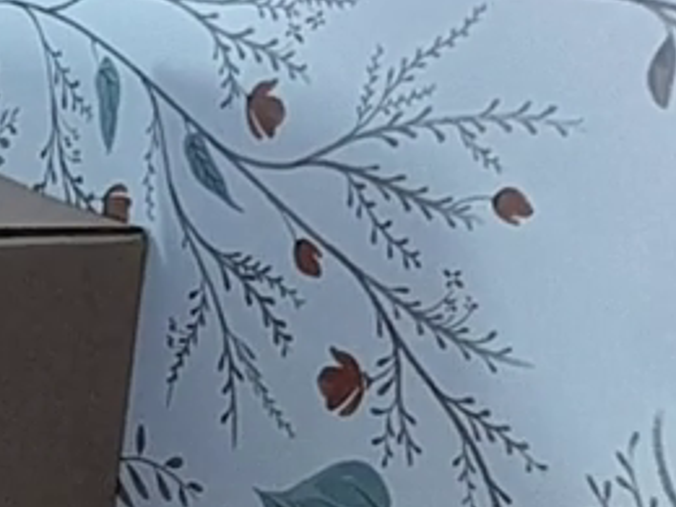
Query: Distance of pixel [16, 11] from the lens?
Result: 239 millimeters
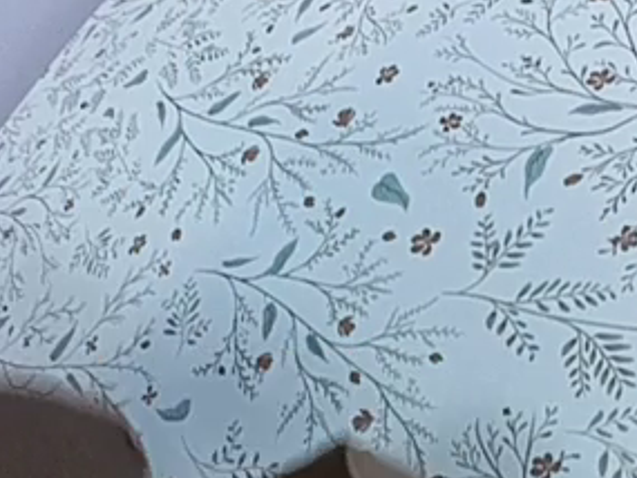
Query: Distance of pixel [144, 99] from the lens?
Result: 656 millimeters
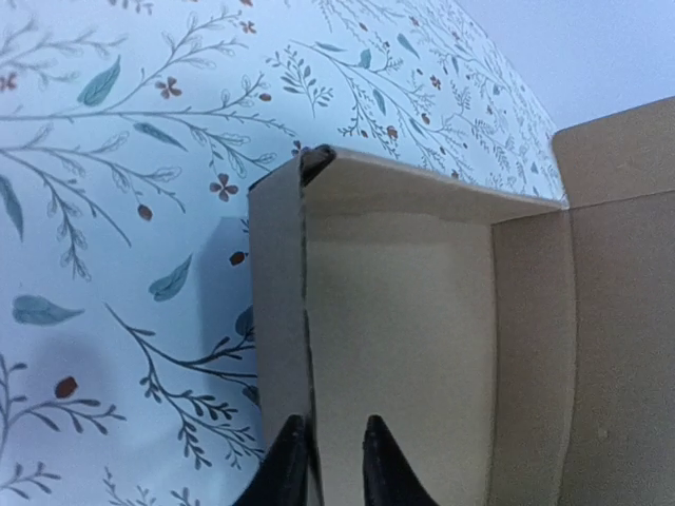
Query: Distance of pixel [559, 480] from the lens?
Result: 189 millimeters
